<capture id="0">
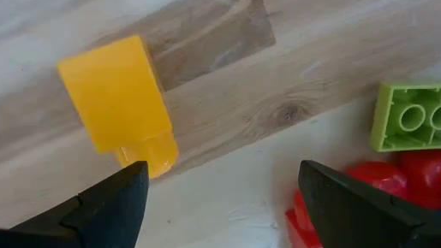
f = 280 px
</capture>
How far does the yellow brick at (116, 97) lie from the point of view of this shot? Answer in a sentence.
Its depth is about 99 millimeters.

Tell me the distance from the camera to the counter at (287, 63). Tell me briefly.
About 140 millimeters from the camera.

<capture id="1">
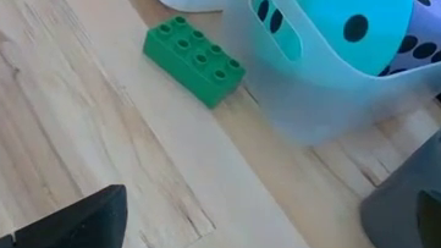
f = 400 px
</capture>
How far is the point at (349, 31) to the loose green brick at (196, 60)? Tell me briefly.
approx 98 millimeters

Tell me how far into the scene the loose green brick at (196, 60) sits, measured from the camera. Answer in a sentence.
That's 260 millimeters.

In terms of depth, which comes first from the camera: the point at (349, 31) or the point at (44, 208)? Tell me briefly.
The point at (44, 208).

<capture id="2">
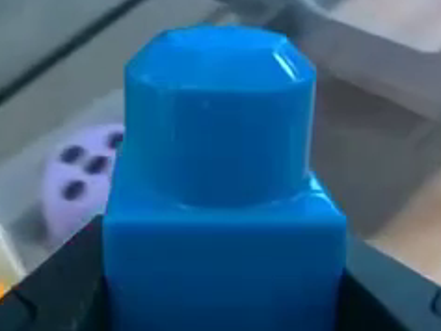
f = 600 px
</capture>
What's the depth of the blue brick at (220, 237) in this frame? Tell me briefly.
Roughly 80 millimeters from the viewpoint.

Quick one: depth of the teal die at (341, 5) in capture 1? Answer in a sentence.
It's about 234 millimeters away.

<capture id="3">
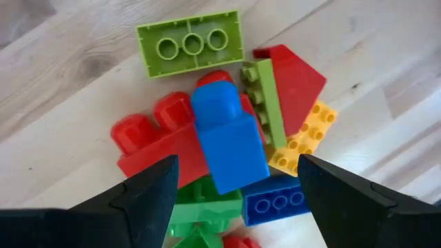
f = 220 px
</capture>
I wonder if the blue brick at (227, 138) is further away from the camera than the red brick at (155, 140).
Nope

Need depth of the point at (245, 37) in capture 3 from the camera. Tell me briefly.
Depth: 166 millimeters.

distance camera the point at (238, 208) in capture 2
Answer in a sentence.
I'd say 83 millimeters.

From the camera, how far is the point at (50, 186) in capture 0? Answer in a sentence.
The depth is 137 millimeters.

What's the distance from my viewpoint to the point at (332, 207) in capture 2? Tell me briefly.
Looks like 84 millimeters.

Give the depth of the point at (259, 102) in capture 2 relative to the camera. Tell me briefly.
Roughly 80 millimeters.

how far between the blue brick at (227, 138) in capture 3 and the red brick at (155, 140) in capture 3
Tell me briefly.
Around 54 millimeters, point to point.

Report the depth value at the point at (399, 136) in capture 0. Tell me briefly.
About 143 millimeters.

